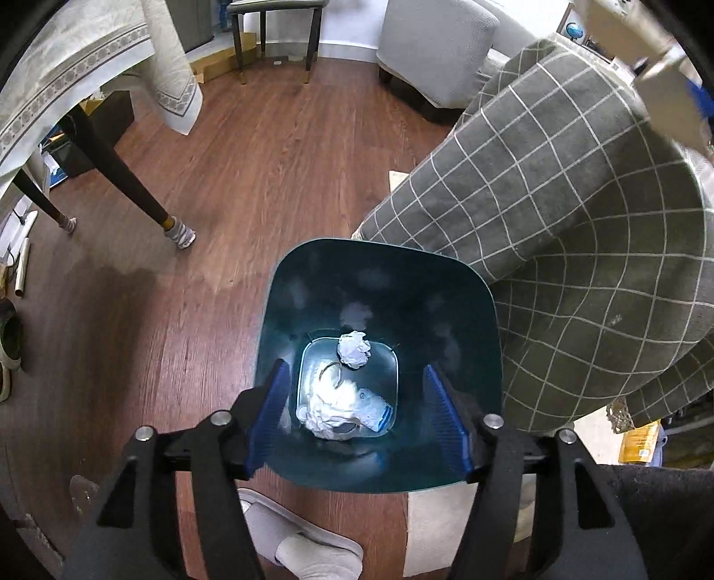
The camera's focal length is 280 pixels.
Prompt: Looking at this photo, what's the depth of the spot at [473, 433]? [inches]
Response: 3in

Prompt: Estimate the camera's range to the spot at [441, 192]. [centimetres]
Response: 27cm

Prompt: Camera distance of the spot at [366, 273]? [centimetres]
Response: 31cm

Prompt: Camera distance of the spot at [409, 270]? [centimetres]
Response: 30cm

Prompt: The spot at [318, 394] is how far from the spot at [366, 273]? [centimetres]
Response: 25cm

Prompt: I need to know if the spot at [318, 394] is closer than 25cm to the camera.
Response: no

